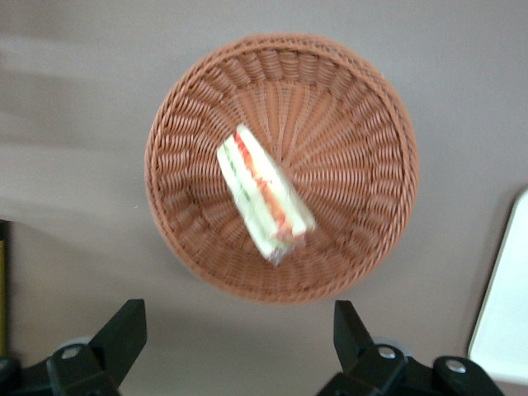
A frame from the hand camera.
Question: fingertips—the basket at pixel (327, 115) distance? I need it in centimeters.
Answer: Distance is 26.8cm.

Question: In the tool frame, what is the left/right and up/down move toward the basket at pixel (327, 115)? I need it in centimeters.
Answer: Shift 8.3cm right and 11.6cm up.

